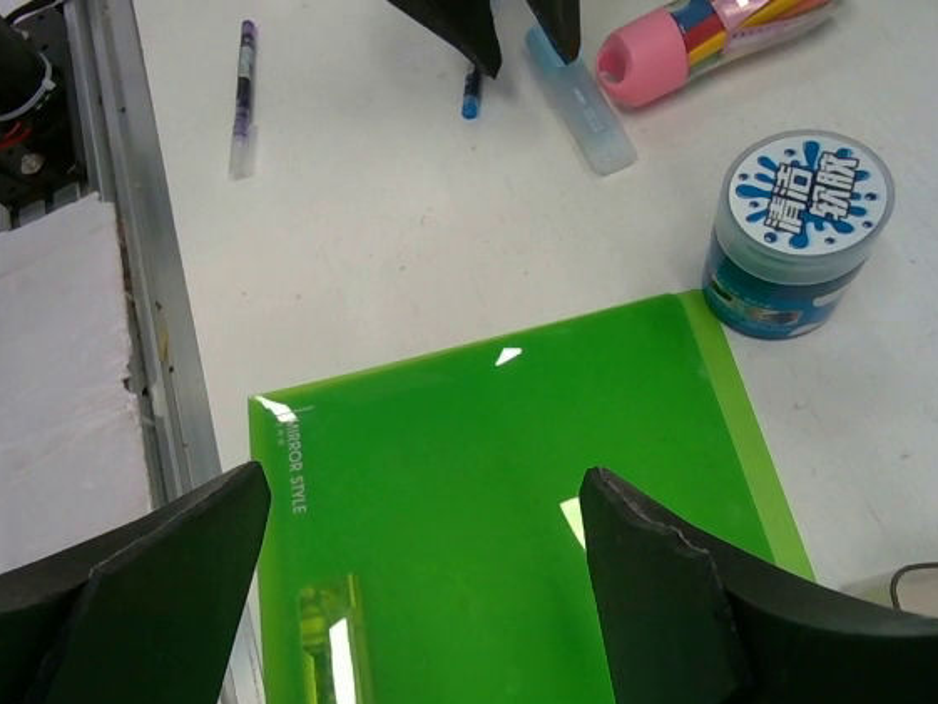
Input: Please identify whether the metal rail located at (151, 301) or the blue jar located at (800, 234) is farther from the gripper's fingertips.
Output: metal rail
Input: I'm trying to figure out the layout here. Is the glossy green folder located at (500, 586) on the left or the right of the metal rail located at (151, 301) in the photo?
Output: right
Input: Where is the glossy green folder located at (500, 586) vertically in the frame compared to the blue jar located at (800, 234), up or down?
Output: down
